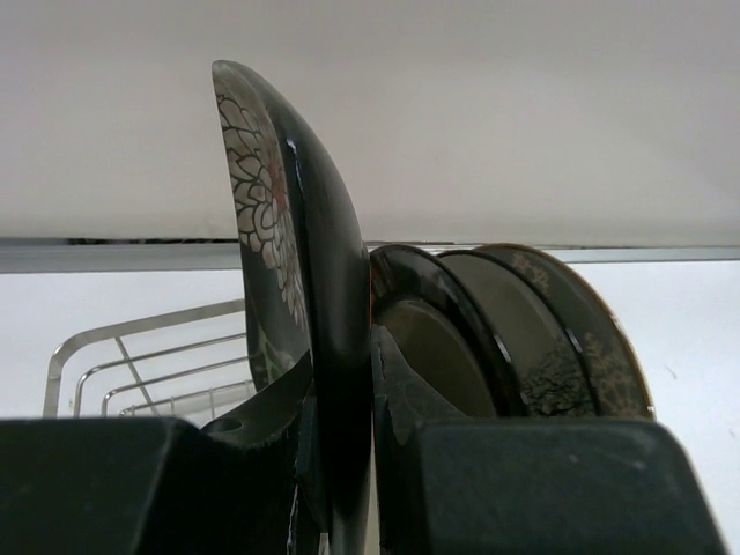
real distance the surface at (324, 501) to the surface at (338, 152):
39.2 centimetres
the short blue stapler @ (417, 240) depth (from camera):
not visible
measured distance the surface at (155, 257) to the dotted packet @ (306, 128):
not in the image
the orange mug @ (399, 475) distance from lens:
not in the image
